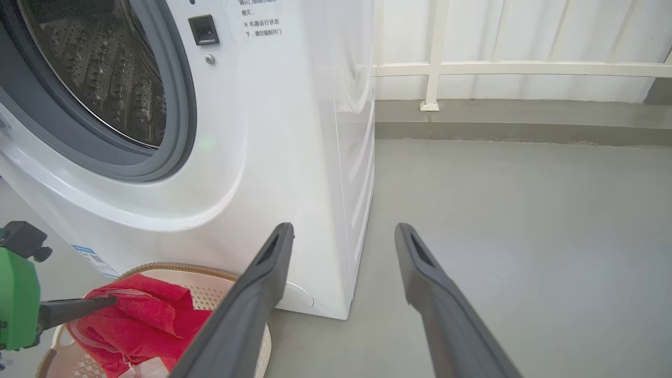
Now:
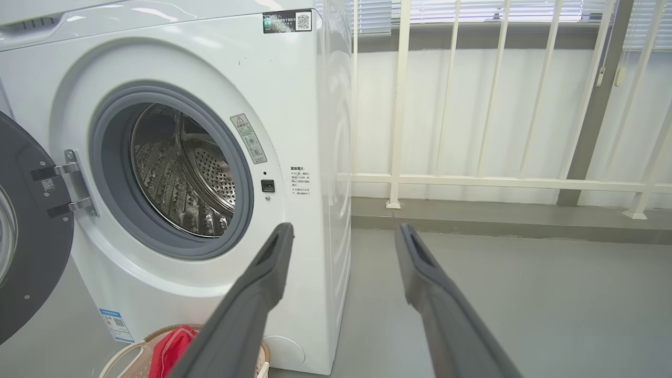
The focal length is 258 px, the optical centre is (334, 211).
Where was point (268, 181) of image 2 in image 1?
[202, 21]
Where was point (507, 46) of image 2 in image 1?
out of view
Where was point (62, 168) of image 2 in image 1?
out of view
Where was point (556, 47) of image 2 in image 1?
out of view
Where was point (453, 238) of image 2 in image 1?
[507, 147]
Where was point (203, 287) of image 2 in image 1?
[168, 218]
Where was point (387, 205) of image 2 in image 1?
[422, 106]
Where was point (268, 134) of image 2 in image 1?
out of view
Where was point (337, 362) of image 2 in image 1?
[357, 303]
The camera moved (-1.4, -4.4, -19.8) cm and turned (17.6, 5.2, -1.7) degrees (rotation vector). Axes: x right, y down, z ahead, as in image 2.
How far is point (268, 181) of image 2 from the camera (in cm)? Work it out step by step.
Match in image 1: (202, 21)
Lens distortion: small
With the camera's turn undone = (202, 21) rotated by (-17.6, -5.2, 1.7) degrees = (199, 114)
Disparity in x = 199 − 268 = -69 px
Pixels from centre = 199 − 334 = -135 px
Depth = (focal length × move right − pixels from centre × move ahead) ÷ disparity = (258 × (-1.4) − (-135) × (-19.8)) ÷ (-69) = (-361.2 − 2673) ÷ (-69) = -3034.2 ÷ (-69) = 44.0 cm
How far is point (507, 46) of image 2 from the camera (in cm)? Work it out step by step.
Match in image 1: out of view, so can't triangulate
Depth ≈ 108.8 cm
